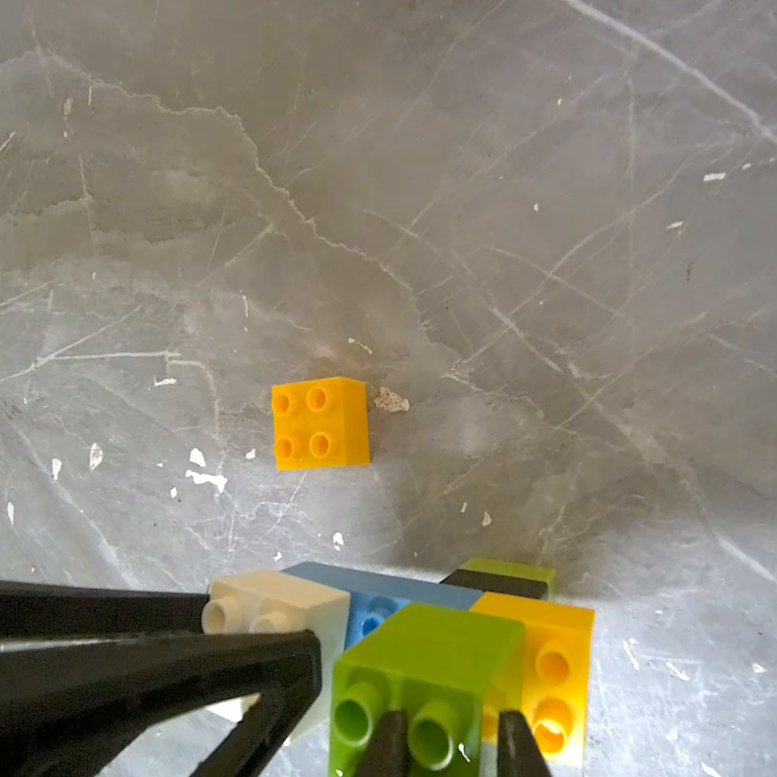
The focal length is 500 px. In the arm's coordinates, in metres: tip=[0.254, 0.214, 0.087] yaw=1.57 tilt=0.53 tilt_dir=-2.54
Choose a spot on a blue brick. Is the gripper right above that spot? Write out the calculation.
Blue brick: at (380, 593)
Spot straight below the gripper: (450, 736)
Offset right in the picture ≈ -0.031 m
Offset up in the picture ≈ 0.013 m
Picture right, in the arm's axes = (cos(yaw), sin(yaw)) = (cos(1.57), sin(1.57)) = (0.001, 1.000)
Picture up, in the arm's axes = (-sin(yaw), cos(yaw)) = (-1.000, 0.001)
Move = offset right * picture right + offset up * picture up = -0.031 * (0.001, 1.000) + 0.013 * (-1.000, 0.001) = (-0.013, -0.031) m
Target = tip + move = (0.254, 0.214) + (-0.013, -0.031) = (0.241, 0.183) m
Length of the move = sqrt((-0.013)^2 + (-0.031)^2) = 0.034 m
Lined up (within 0.02 m)? 0.034 >= 0.02, so no
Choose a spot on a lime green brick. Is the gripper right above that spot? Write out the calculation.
Lime green brick: at (485, 566)
Spot straight below the gripper: (450, 736)
Offset right in the picture ≈ -0.013 m (as if seen from straight overhead; perspective puts the point's pixel right of the landing spot)
Offset up in the picture ≈ 0.011 m
Picture right, in the arm's axes = (cos(yaw), sin(yaw)) = (cos(1.57), sin(1.57)) = (0.001, 1.000)
Picture up, in the arm's axes = (-sin(yaw), cos(yaw)) = (-1.000, 0.001)
Move = offset right * picture right + offset up * picture up = -0.013 * (0.001, 1.000) + 0.011 * (-1.000, 0.001) = (-0.011, -0.013) m
Target = tip + move = (0.254, 0.214) + (-0.011, -0.013) = (0.243, 0.201) m
Length of the move = sqrt((-0.011)^2 + (-0.013)^2) = 0.017 m
Lined up (within 0.02 m)? 0.017 < 0.02, so yes
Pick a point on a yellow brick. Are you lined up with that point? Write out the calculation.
Yellow brick: at (320, 409)
Spot straight below the gripper: (450, 736)
Offset right in the picture ≈ -0.069 m
Offset up in the picture ≈ 0.061 m
Picture right, in the arm's axes = (cos(yaw), sin(yaw)) = (cos(1.57), sin(1.57)) = (0.001, 1.000)
Picture up, in the arm's axes = (-sin(yaw), cos(yaw)) = (-1.000, 0.001)
Move = offset right * picture right + offset up * picture up = -0.069 * (0.001, 1.000) + 0.061 * (-1.000, 0.001) = (-0.061, -0.069) m
Target = tip + move = (0.254, 0.214) + (-0.061, -0.069) = (0.193, 0.145) m
Length of the move = sqrt((-0.061)^2 + (-0.069)^2) = 0.092 m
Lined up (within 0.02 m)? 0.092 >= 0.02, so no
